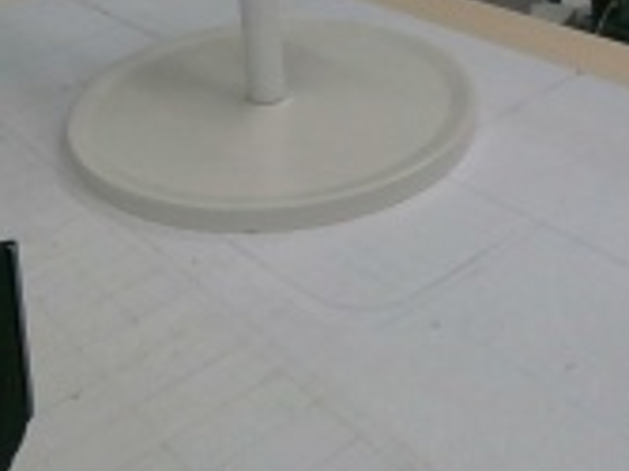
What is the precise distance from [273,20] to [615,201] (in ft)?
0.580

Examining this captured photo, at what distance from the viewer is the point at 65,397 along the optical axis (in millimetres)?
273

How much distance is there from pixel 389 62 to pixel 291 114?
0.250 ft

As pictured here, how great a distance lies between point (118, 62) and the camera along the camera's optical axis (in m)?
0.502

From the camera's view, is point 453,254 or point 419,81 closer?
point 453,254

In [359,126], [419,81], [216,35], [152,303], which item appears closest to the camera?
[152,303]

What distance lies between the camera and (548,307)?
30.1 centimetres

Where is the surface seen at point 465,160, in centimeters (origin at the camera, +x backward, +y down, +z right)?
(-38.8, -3.5, 6.9)

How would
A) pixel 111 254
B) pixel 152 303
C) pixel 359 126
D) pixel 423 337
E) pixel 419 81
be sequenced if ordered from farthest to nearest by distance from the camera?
pixel 419 81 → pixel 359 126 → pixel 111 254 → pixel 152 303 → pixel 423 337

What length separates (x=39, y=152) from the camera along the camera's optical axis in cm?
41.3

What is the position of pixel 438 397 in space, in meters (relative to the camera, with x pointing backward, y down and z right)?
(-0.268, 0.052, 0.039)

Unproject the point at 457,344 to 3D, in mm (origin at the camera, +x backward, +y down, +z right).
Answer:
(-287, 38, 49)

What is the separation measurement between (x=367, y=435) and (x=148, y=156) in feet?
0.613

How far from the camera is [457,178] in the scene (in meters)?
0.374

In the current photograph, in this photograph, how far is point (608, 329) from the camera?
29.0 centimetres

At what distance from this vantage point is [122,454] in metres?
0.252

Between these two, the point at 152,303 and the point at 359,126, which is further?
the point at 359,126

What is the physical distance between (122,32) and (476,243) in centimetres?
31.4

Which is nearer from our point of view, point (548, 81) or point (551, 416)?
point (551, 416)

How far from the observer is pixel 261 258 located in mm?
332

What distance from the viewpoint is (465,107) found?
1.332ft

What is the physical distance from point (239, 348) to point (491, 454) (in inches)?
3.66
